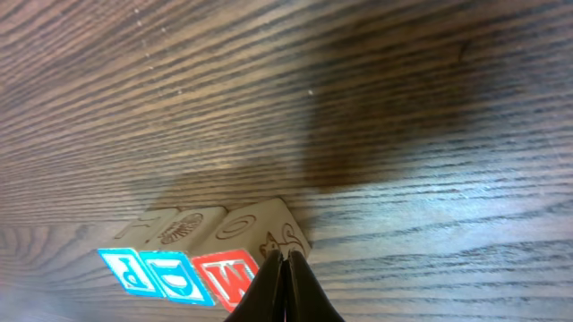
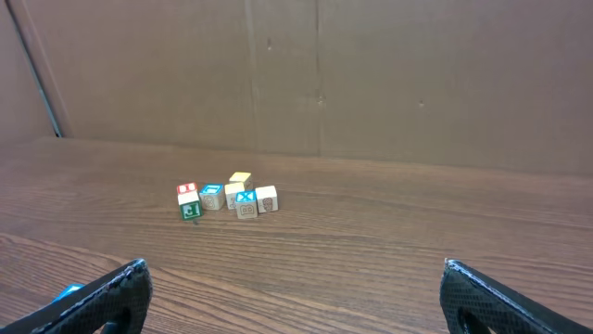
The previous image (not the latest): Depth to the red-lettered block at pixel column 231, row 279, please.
105 millimetres
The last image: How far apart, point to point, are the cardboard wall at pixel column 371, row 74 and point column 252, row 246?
380 millimetres
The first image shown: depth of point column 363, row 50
82 millimetres
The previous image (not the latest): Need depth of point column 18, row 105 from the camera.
161 millimetres
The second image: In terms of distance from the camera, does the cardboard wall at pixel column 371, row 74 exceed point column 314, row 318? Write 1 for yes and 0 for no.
1
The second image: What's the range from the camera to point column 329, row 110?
617 millimetres
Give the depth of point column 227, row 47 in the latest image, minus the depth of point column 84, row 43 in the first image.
513 millimetres
